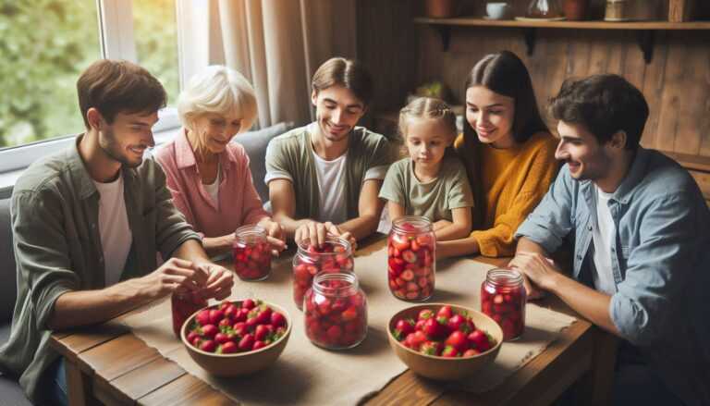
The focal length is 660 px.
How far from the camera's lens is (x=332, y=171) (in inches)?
85.3

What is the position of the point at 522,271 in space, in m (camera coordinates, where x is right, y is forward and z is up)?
(0.39, 1.55, -0.16)

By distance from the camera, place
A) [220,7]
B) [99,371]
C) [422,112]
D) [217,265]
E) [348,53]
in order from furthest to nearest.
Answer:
[348,53] → [220,7] → [422,112] → [217,265] → [99,371]

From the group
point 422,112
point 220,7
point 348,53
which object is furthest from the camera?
point 348,53

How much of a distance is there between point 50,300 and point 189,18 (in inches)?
71.4

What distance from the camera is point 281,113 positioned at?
10.1 feet

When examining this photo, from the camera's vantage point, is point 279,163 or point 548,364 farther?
point 279,163

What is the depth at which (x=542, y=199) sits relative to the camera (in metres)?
1.91

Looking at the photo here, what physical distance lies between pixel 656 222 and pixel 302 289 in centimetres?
80

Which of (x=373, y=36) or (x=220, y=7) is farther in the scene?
(x=373, y=36)

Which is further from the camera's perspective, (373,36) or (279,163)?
(373,36)

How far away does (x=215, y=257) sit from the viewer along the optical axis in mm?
1809

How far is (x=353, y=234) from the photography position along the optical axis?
1.91 m

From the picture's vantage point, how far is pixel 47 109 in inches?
107

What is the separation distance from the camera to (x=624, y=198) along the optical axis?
1561 millimetres

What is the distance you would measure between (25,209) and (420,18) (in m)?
2.62

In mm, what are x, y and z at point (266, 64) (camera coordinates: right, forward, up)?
(-406, 3035, 637)

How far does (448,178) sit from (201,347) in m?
0.98

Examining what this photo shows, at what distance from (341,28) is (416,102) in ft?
5.20

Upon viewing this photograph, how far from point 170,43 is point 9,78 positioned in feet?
2.26

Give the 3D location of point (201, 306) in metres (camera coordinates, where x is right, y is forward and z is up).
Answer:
(-0.32, 1.35, -0.21)

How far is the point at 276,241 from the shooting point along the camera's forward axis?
170 cm

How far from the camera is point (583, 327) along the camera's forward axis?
4.66 feet
